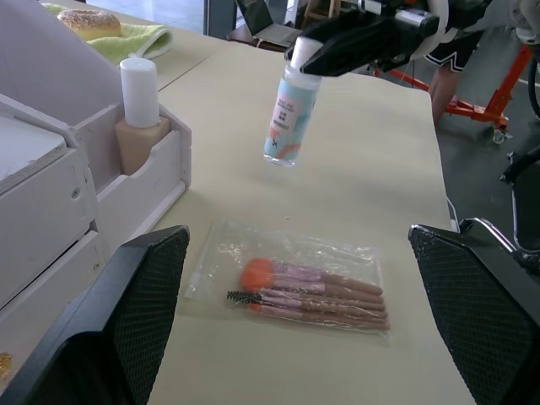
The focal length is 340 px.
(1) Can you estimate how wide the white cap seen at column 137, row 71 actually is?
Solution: 2.3 cm
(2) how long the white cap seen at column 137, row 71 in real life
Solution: 4.9 cm
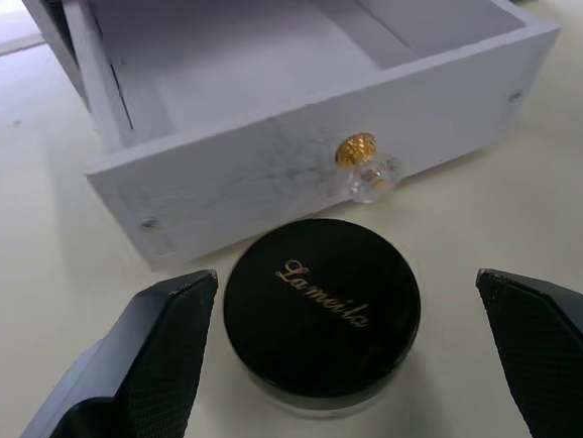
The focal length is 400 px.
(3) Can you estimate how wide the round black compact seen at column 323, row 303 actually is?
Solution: 4.9 cm
